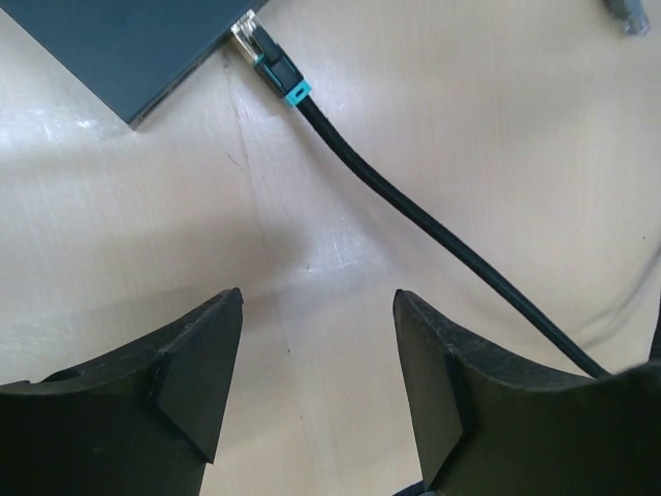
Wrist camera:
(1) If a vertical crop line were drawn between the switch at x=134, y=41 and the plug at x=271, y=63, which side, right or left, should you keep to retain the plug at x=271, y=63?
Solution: right
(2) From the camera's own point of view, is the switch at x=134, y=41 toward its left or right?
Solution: left
